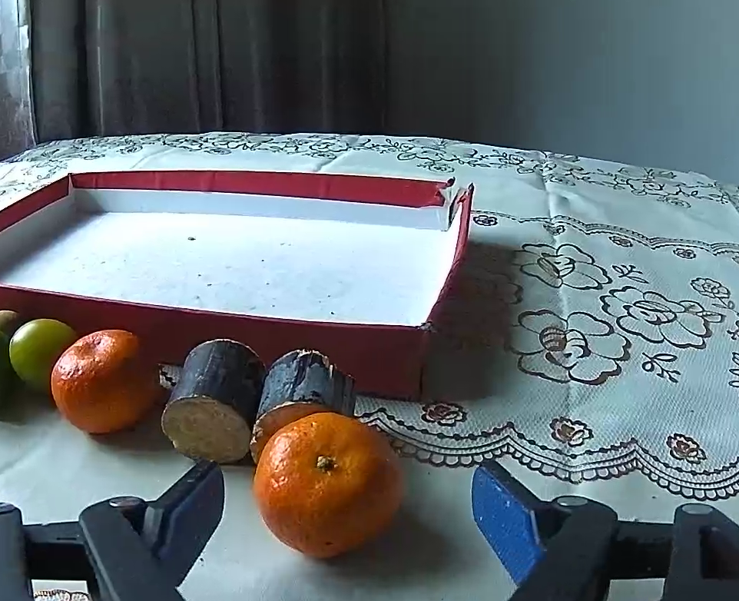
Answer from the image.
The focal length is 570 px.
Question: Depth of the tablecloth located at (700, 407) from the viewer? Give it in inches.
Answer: About 8.9 in.

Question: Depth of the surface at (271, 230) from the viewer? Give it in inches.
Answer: About 15.1 in.

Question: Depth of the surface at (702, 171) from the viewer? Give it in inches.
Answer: About 37.4 in.

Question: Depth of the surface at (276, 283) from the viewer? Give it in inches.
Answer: About 12.6 in.

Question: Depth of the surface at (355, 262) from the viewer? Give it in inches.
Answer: About 13.5 in.

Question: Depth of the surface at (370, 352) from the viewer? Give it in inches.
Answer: About 8.7 in.

